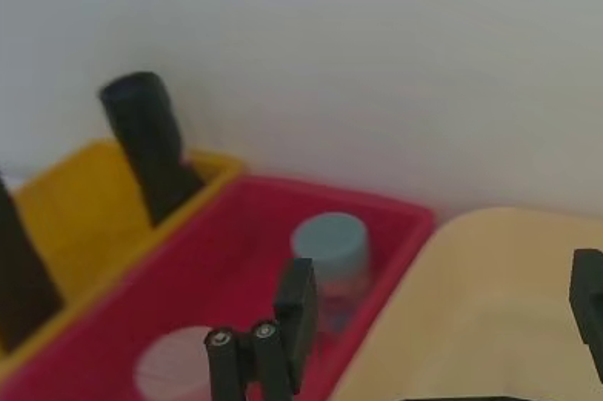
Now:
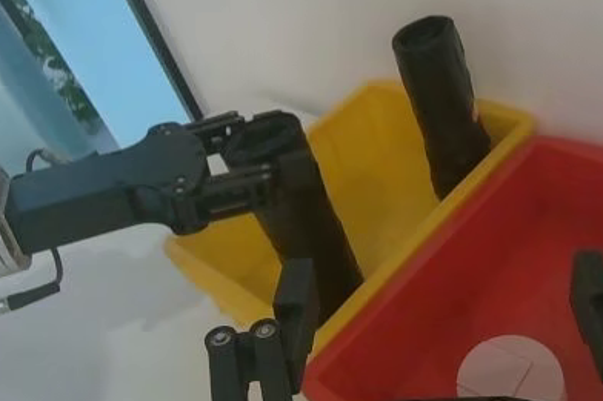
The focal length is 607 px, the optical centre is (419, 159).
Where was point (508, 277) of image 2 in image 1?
[221, 302]
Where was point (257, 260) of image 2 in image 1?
out of view
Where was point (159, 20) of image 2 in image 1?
out of view
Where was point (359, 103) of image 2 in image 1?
[80, 160]
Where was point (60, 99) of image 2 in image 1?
out of view
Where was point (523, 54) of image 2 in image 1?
[228, 106]
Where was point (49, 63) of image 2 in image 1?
out of view
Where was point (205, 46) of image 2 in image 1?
out of view
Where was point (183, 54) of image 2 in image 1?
out of view
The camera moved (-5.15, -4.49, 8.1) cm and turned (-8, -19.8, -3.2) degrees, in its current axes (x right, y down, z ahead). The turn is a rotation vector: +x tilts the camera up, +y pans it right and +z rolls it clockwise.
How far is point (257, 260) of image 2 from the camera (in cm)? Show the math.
In image 1: out of view, so can't triangulate
Depth ≈ 48.7 cm
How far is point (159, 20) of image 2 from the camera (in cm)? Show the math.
In image 1: out of view, so can't triangulate
Depth ≈ 80.2 cm
